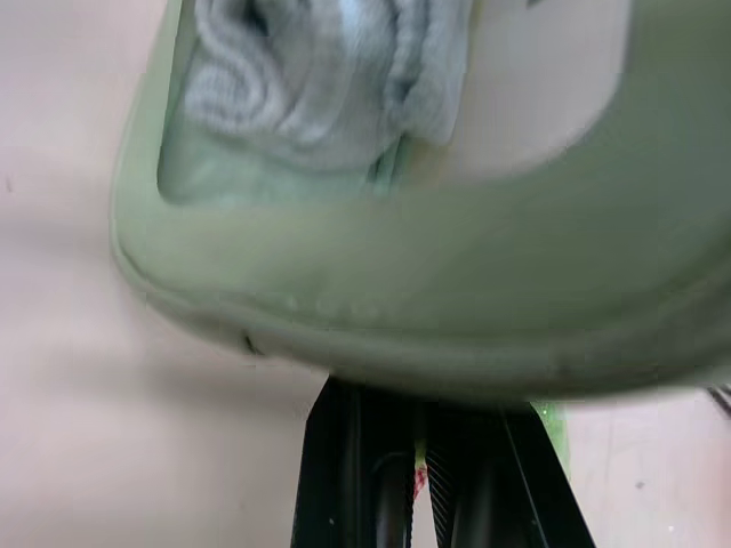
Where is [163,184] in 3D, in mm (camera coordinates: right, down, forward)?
(-46, -21, 105)

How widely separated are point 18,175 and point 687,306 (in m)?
0.16

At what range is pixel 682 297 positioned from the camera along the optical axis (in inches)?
3.36

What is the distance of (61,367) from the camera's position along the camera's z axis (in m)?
0.12

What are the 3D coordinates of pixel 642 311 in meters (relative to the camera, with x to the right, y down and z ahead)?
(0.055, 0.007, 0.086)

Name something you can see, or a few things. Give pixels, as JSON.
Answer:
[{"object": "green plush keychain", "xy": [554, 421]}]

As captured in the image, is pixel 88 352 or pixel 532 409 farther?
pixel 88 352

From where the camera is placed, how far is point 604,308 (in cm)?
8.9

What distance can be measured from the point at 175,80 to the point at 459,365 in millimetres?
96

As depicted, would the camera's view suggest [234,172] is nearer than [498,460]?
No

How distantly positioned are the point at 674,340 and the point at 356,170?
0.245 feet

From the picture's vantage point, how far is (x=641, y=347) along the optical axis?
0.08 meters

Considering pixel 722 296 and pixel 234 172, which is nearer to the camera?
pixel 722 296

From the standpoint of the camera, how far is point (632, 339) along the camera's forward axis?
0.08 m

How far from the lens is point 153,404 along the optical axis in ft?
0.43

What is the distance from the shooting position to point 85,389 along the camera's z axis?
0.409 feet

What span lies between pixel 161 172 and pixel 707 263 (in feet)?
0.40

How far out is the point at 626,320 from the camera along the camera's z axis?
0.09 m
